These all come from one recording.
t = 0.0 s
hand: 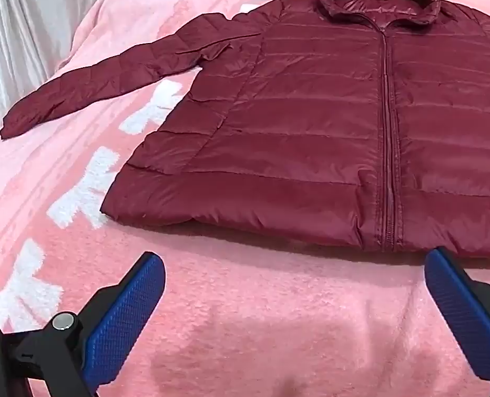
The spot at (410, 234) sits 18.6 centimetres from the camera.
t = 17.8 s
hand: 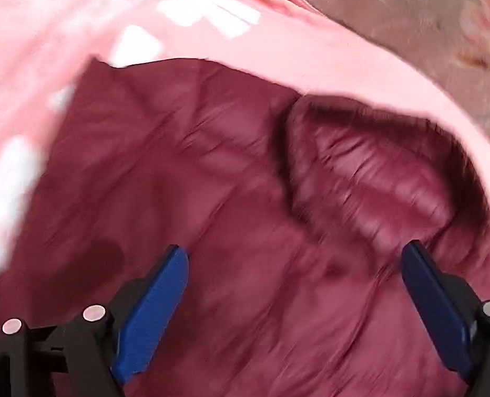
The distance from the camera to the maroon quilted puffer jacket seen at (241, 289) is 19.9 centimetres.
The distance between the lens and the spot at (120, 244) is 18.3 centimetres.
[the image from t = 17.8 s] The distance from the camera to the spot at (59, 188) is 17.5 centimetres.
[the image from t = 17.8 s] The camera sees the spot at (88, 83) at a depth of 21.4 centimetres.
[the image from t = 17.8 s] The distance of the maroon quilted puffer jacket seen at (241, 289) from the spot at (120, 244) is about 7.8 centimetres.
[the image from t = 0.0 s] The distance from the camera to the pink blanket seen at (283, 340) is 20.0 centimetres.
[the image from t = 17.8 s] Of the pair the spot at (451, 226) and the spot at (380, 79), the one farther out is the spot at (380, 79).
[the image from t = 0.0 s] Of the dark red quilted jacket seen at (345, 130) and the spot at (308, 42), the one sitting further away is the spot at (308, 42).
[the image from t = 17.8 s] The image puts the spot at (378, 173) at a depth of 27.8 centimetres.
